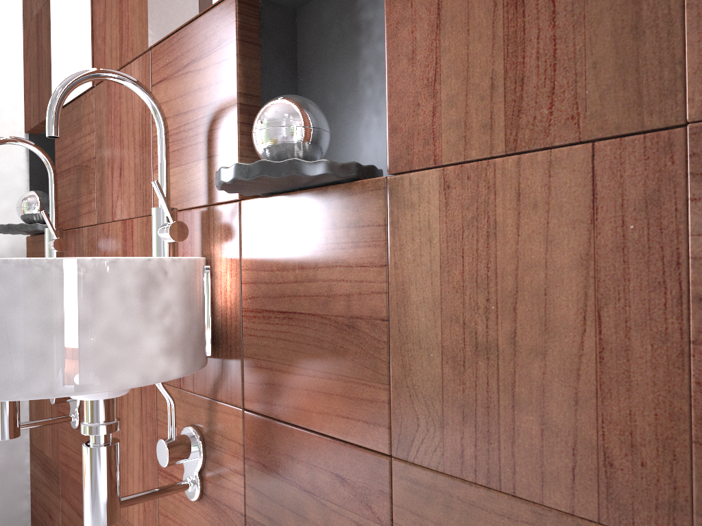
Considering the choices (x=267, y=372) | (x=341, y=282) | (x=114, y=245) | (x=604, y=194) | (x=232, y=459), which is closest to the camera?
(x=604, y=194)

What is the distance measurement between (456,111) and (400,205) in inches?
4.7

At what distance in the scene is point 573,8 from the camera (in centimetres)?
51

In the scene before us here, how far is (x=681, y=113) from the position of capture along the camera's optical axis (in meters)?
0.45

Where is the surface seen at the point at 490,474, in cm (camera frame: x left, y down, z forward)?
(-13, 20, 58)

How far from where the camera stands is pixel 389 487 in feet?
2.25

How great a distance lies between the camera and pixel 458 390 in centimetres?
61

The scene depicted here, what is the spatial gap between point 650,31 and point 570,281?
0.67ft

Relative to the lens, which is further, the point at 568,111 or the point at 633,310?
the point at 568,111

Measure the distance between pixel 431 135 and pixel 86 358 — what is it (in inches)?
19.0

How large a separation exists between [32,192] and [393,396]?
4.74 feet

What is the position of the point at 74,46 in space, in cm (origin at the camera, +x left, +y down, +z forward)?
(68, -53, 149)

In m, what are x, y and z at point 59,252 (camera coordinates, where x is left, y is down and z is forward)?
(0.71, -0.03, 1.48)

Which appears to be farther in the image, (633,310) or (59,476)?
(59,476)

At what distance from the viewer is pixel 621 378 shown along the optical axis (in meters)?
0.49

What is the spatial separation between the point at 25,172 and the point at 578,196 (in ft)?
5.99

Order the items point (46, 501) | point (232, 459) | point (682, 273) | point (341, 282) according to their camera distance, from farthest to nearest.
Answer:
point (46, 501)
point (232, 459)
point (341, 282)
point (682, 273)

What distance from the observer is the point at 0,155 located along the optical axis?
183 centimetres

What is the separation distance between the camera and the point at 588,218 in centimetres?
51

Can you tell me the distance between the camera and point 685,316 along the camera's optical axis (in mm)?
451

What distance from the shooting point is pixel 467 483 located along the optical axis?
1.99ft

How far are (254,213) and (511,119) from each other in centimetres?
44

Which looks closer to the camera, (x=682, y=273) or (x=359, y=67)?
(x=682, y=273)
